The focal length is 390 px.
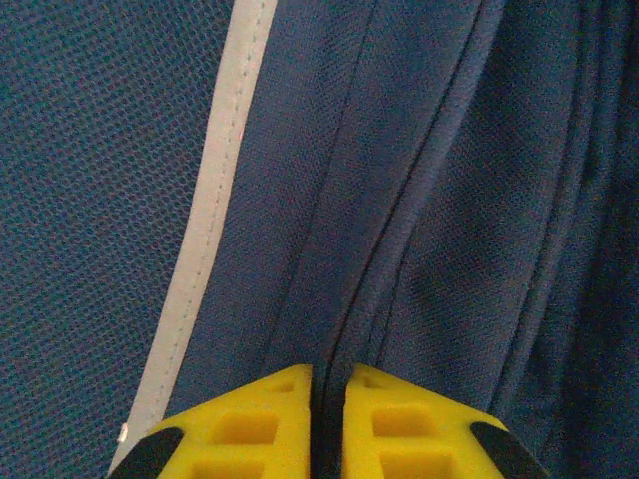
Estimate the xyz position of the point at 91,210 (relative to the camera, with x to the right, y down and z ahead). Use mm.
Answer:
(-64, -8, 109)

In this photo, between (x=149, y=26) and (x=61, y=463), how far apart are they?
0.126 metres

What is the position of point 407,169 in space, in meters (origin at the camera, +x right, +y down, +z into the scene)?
(0.017, -0.013, 0.075)

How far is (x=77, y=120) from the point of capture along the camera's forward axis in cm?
10.7

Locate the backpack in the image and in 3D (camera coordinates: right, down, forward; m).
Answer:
(449, 200), at (0.038, -0.011, 0.115)

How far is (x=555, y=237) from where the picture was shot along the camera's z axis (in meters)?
0.113

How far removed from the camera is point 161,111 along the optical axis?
0.108 metres

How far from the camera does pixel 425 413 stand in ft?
0.227

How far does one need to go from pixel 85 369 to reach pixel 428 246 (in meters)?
0.107

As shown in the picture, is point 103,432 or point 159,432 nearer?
point 159,432

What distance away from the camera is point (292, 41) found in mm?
104

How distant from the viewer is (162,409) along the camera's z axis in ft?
0.380

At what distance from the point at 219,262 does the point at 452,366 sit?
0.241 ft

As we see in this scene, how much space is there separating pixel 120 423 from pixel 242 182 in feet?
0.261

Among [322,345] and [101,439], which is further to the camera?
[101,439]

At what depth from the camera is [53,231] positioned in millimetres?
109

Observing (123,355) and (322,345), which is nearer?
(322,345)

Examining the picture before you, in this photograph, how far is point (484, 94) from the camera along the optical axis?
11.4cm
